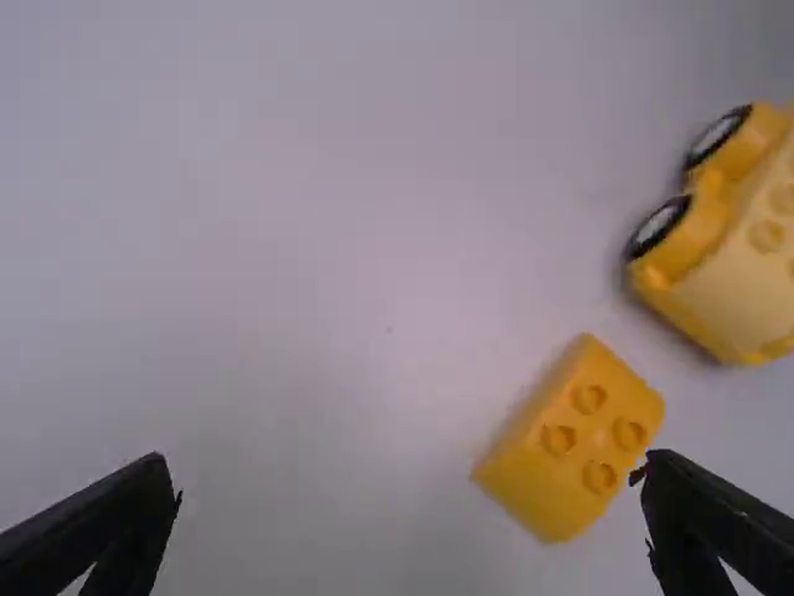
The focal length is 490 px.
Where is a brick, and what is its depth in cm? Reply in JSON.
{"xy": [573, 438], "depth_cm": 14.4}
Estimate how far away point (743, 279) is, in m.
0.146
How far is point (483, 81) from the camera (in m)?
0.188
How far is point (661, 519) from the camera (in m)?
0.088
